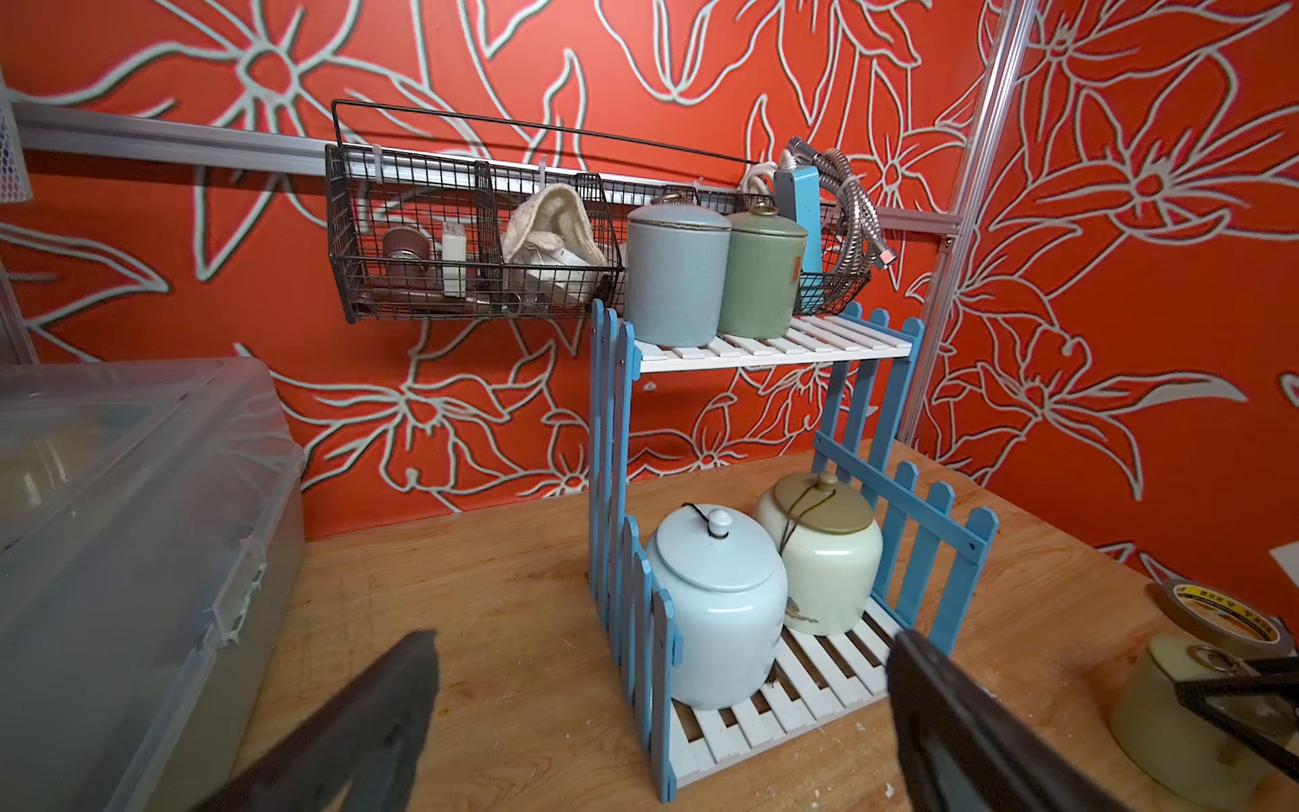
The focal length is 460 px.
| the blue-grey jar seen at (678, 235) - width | 73 mm |
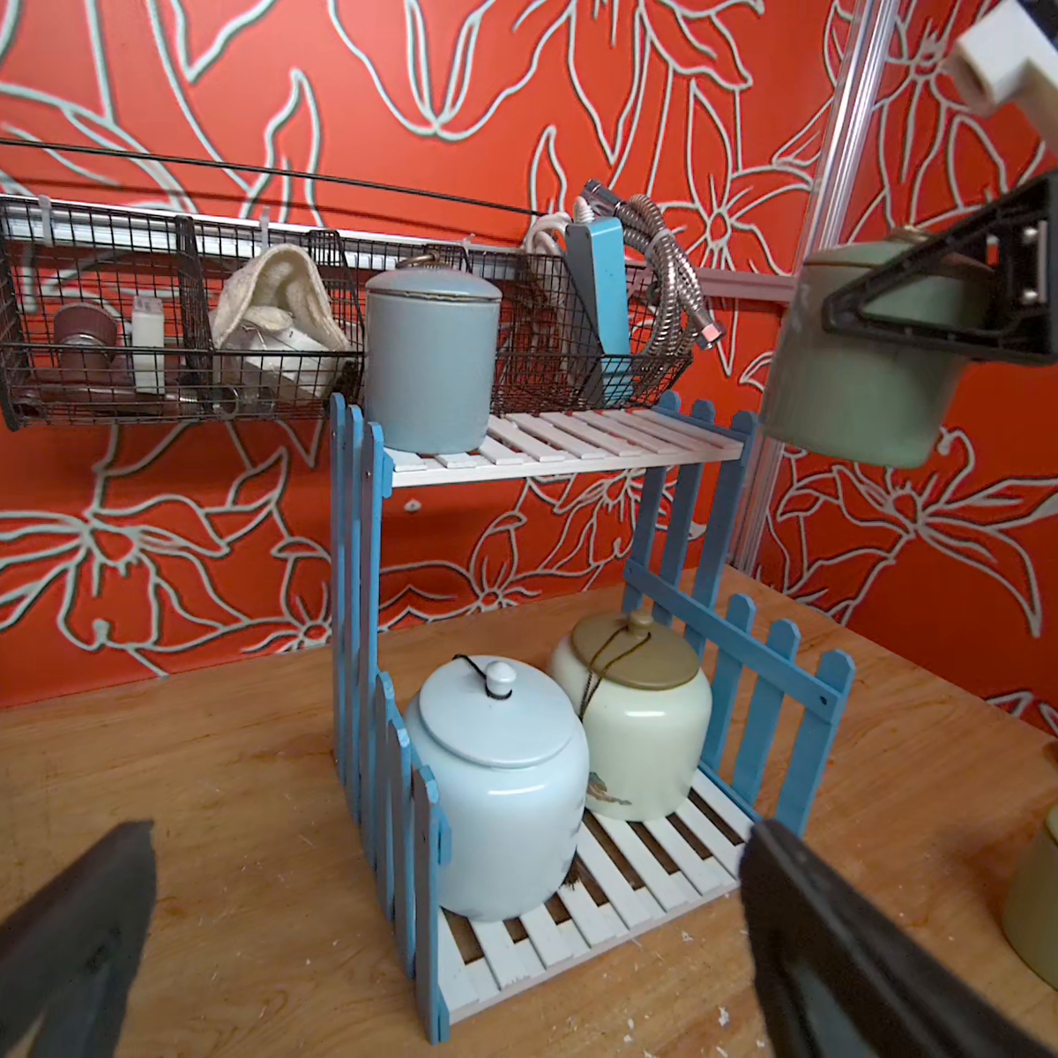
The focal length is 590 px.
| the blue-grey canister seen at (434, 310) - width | 72 mm |
